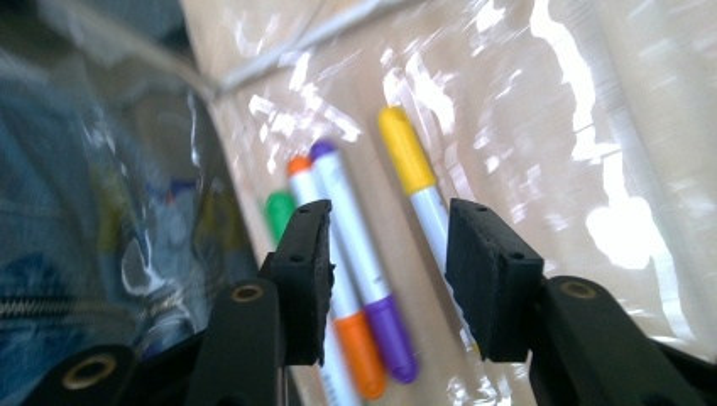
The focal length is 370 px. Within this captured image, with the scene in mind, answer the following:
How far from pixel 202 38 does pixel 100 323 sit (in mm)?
176

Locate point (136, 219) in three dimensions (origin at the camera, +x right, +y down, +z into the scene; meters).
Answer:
(-0.144, 0.011, 0.237)

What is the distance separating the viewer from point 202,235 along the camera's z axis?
8.87 inches

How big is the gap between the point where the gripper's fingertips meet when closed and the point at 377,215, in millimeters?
91

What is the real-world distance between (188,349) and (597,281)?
0.647 feet

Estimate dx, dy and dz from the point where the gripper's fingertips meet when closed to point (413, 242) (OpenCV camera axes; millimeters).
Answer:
(21, 15, 88)

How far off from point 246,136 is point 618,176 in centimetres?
20.0

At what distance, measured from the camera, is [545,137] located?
190 millimetres

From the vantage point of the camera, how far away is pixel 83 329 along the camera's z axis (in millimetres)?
201

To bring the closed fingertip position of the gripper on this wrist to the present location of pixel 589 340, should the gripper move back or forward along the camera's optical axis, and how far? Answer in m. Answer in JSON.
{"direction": "back", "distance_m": 0.058}

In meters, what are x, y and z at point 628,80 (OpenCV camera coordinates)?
(0.136, -0.062, 0.184)

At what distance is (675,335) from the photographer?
183 millimetres

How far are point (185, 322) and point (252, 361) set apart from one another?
0.21 m

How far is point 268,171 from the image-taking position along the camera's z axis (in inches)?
8.30

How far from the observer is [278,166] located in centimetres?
21.0

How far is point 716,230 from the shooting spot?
18.0 cm

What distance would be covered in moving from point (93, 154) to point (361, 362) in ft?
0.72

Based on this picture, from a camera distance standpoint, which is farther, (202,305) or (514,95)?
(202,305)

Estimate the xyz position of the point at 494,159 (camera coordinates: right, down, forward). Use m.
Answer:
(0.072, -0.023, 0.194)

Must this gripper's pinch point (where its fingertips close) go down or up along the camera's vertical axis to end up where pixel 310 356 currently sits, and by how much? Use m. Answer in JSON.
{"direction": "down", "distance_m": 0.025}

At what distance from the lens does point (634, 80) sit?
0.18 m

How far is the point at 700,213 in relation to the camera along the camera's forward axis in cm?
18.0

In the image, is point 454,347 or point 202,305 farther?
point 202,305

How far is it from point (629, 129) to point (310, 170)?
0.16m
